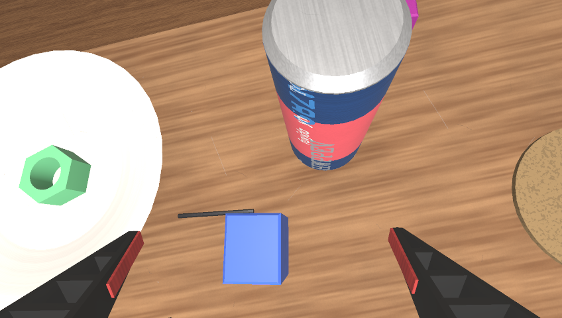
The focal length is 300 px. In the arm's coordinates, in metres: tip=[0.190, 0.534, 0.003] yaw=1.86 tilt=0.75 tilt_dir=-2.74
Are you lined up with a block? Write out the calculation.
Block: pixel (256, 248)
Spot straight below the gripper: (276, 235)
Gap right in the picture ≈ -0.011 m
Gap up in the picture ≈ -0.007 m
Picture right, in the arm's axes = (cos(yaw), sin(yaw)) = (cos(1.86), sin(1.86)) = (-0.285, 0.958)
Picture up, in the arm's axes = (-sin(yaw), cos(yaw)) = (-0.958, -0.285)
Move = gap right × picture right + gap up × picture up = -0.011 × (-0.285, 0.958) + (-0.007) × (-0.958, -0.285) = (0.010, -0.009) m
Goal = tip + move = (0.190, 0.534) + (0.010, -0.009) = (0.200, 0.525) m
Distance to move = √(0.010² + (-0.009)²) = 0.013 m
Lined up (within 0.02 m)? 0.013 < 0.02, so yes
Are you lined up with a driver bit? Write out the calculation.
Driver bit: pixel (214, 213)
Spot straight below the gripper: (276, 235)
Gap right in the picture ≈ -0.053 m
Gap up in the picture ≈ 0.017 m
Picture right, in the arm's axes = (cos(yaw), sin(yaw)) = (cos(1.86), sin(1.86)) = (-0.285, 0.958)
Picture up, in the arm's axes = (-sin(yaw), cos(yaw)) = (-0.958, -0.285)
Move = gap right × picture right + gap up × picture up = -0.053 × (-0.285, 0.958) + 0.017 × (-0.958, -0.285) = (-0.001, -0.056) m
Goal = tip + move = (0.190, 0.534) + (-0.001, -0.056) = (0.189, 0.478) m
Distance to move = √((-0.001)² + (-0.056)²) = 0.056 m
Lined up (within 0.02 m)? 0.056 ≥ 0.02, so no
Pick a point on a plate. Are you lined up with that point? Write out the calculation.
Plate: pixel (87, 126)
Spot straight below the gripper: (276, 235)
Gap right in the picture ≈ -0.166 m
Gap up in the picture ≈ 0.091 m
Picture right, in the arm's axes = (cos(yaw), sin(yaw)) = (cos(1.86), sin(1.86)) = (-0.285, 0.958)
Picture up, in the arm's axes = (-sin(yaw), cos(yaw)) = (-0.958, -0.285)
Move = gap right × picture right + gap up × picture up = -0.166 × (-0.285, 0.958) + 0.091 × (-0.958, -0.285) = (-0.040, -0.185) m
Goal = tip + move = (0.190, 0.534) + (-0.040, -0.185) = (0.150, 0.349) m
Distance to move = √((-0.040)² + (-0.185)²) = 0.189 m
Lined up (within 0.02 m)? 0.189 ≥ 0.02, so no
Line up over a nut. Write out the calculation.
Nut: pixel (45, 172)
Spot straight below the gripper: (276, 235)
Gap right in the picture ≈ -0.189 m
Gap up in the picture ≈ 0.051 m
Picture right, in the arm's axes = (cos(yaw), sin(yaw)) = (cos(1.86), sin(1.86)) = (-0.285, 0.958)
Picture up, in the arm's axes = (-sin(yaw), cos(yaw)) = (-0.958, -0.285)
Move = gap right × picture right + gap up × picture up = -0.189 × (-0.285, 0.958) + 0.051 × (-0.958, -0.285) = (0.005, -0.196) m
Goal = tip + move = (0.190, 0.534) + (0.005, -0.196) = (0.195, 0.338) m
Distance to move = √(0.005² + (-0.196)²) = 0.196 m
Lined up already (within 0.02 m)? 0.196 ≥ 0.02, so no
